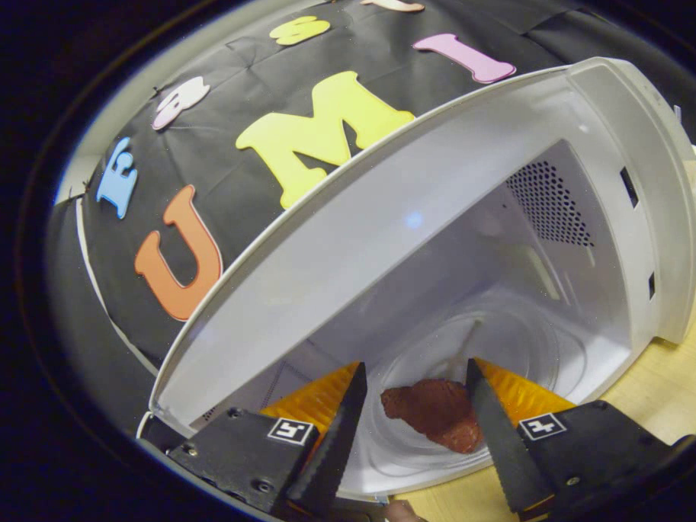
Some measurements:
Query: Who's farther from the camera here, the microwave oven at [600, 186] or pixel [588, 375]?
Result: It would be pixel [588, 375].
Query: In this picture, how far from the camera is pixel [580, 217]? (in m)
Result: 0.079 m from the camera.
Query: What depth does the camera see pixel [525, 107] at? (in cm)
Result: 5.5 cm, roughly.
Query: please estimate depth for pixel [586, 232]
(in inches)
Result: Around 3.2 in.
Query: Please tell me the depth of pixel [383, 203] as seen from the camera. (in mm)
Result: About 65 mm from the camera.
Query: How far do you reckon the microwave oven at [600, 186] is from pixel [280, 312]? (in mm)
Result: About 140 mm apart.
